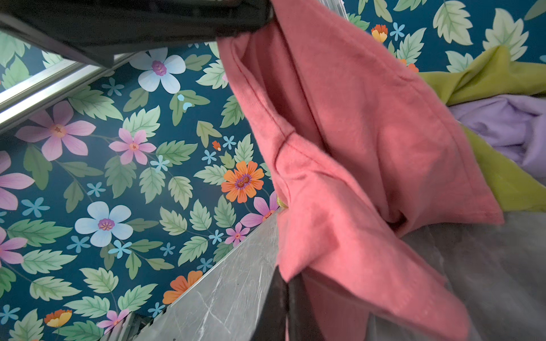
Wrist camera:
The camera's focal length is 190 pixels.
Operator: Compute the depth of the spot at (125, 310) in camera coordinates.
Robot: Around 41.7 centimeters.
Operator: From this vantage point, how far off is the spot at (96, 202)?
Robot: Roughly 36.5 centimeters.
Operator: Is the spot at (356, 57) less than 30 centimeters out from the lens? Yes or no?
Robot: yes
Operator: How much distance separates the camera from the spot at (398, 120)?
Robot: 12.0 centimeters or so.
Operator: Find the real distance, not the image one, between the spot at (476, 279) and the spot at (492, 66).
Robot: The distance is about 19.7 centimeters.
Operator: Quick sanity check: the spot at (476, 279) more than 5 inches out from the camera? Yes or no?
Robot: yes
